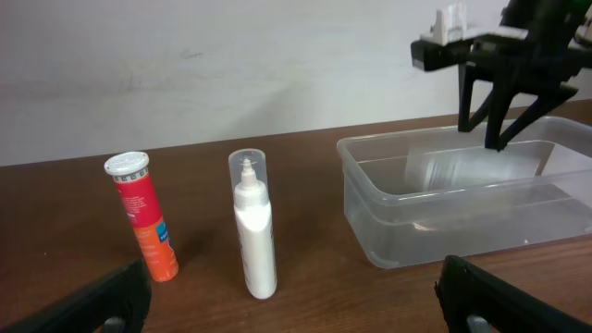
What's the depth of the white bottle in this frame in cm?

23.9 cm from the camera.

dist the white bottle at column 252, row 198 to the container at column 447, row 197 in cm?

Somewhere around 17.1 cm.

How far should the jaws open to grab the white bottle in cm?

2.8 cm or so.

What depth does the camera see the container at column 447, row 197 at in cm?

Roughly 26.6 cm from the viewpoint.

